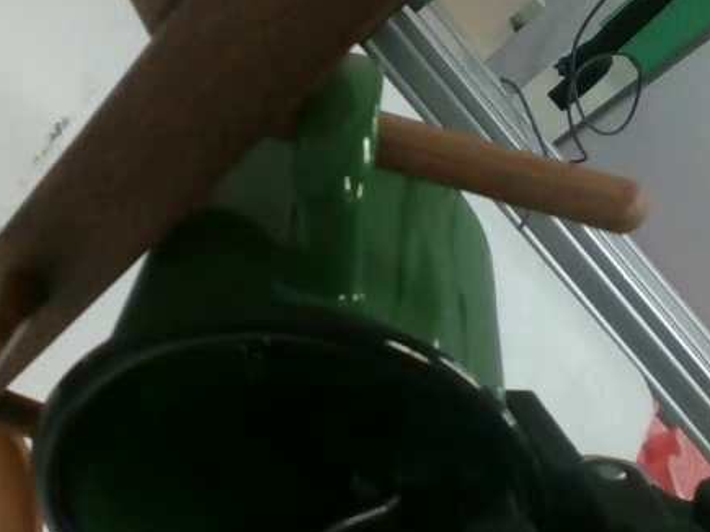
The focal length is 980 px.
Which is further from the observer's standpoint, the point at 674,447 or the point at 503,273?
the point at 674,447

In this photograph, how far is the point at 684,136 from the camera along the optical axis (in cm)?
104.9

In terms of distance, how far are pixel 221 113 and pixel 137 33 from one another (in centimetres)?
43.2

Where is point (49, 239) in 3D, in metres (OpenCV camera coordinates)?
(-0.057, -0.005, 0.186)

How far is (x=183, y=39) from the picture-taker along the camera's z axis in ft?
0.491

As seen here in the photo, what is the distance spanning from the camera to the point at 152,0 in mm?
158

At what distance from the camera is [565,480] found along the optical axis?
0.137m

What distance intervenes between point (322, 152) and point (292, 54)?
0.049 feet

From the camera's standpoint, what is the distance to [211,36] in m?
0.147

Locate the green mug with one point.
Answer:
[384,270]

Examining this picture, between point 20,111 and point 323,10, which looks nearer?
point 323,10

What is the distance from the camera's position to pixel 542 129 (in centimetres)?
110.7

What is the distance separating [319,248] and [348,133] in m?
0.018

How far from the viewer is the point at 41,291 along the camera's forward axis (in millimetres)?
195

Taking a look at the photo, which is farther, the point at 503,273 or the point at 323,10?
the point at 503,273

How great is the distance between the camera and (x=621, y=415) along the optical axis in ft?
2.221

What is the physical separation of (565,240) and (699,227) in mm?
232

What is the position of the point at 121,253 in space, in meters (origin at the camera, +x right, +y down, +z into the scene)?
(-0.043, -0.002, 0.184)
